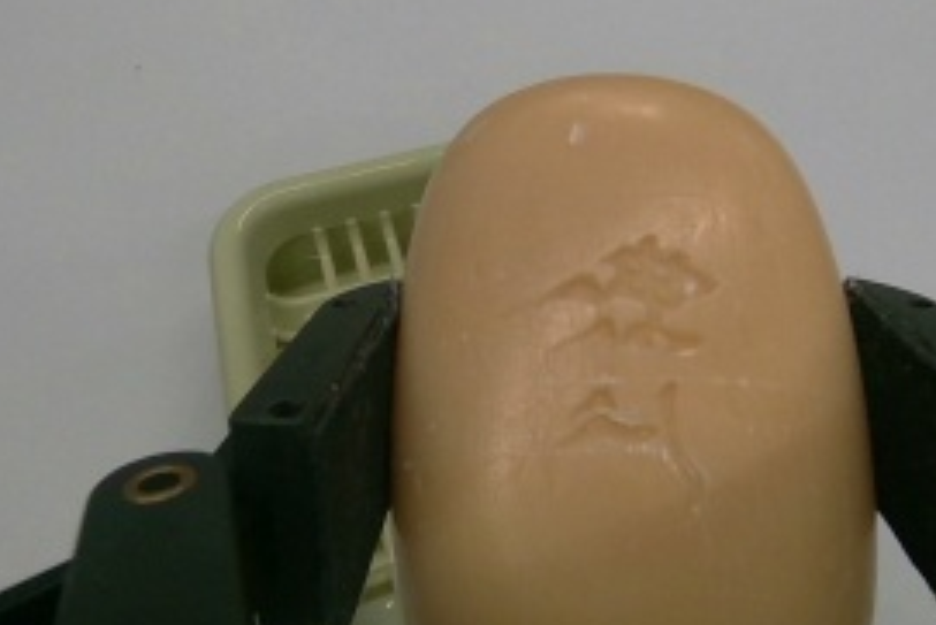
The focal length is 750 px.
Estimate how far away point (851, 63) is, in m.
0.26
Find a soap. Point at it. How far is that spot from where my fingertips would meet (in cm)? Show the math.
Where the fingertips would meet: pixel (609, 340), depth ≈ 11.4 cm
Soap: pixel (633, 505), depth ≈ 7.2 cm
Ahead = object depth − fingertip depth = 7.2 − 11.4 = -4.2 cm
Right of the fingertips ≈ -0.1 cm
Down from the fingertips ≈ 1.3 cm
Distance = √(ahead² + right² + down²) = √((-4.2)² + (-0.1)² + 1.3²) = 4.4 cm
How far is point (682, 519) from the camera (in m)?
0.07
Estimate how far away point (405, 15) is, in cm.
26.8
